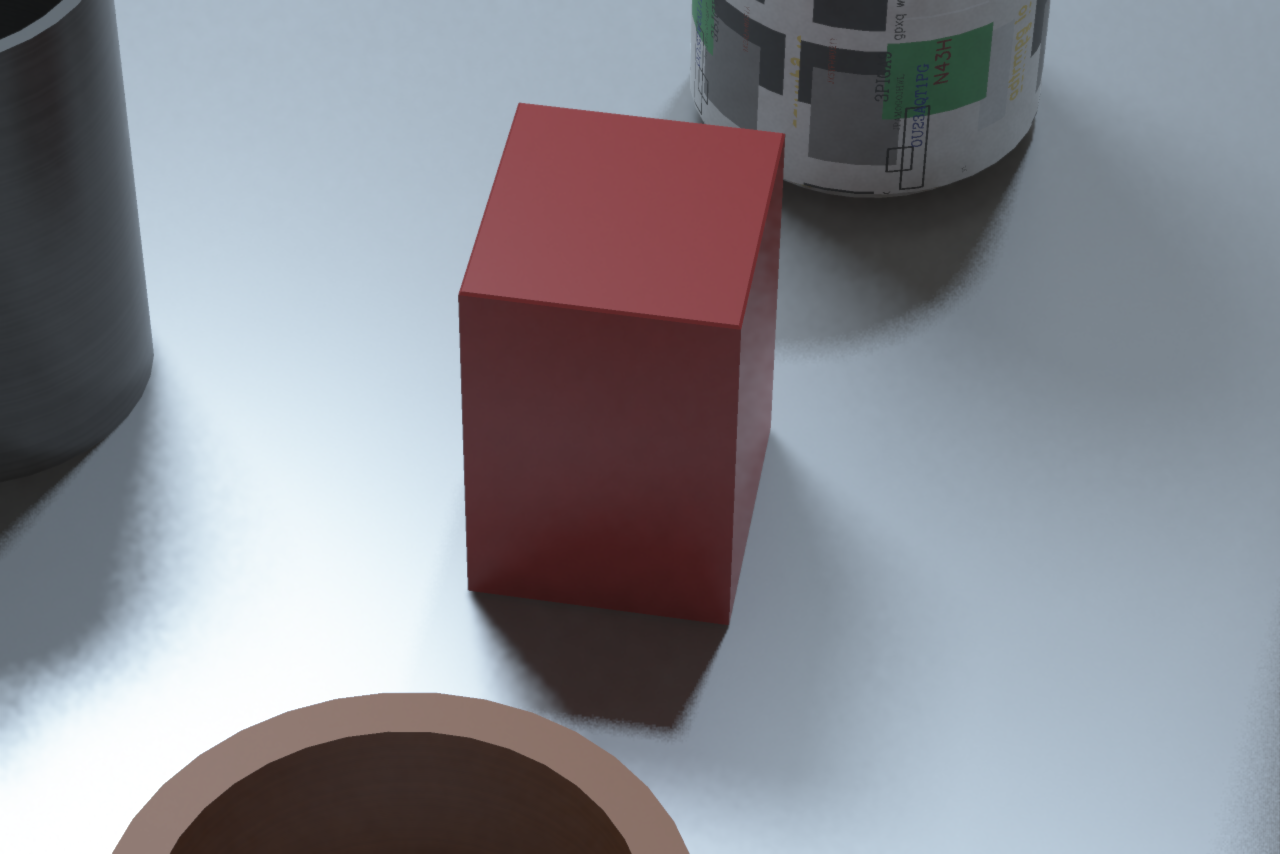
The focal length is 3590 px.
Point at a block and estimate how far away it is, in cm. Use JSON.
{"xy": [620, 361], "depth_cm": 61.3}
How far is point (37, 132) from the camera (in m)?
0.630
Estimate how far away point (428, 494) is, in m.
0.678
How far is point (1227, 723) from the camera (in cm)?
63.8
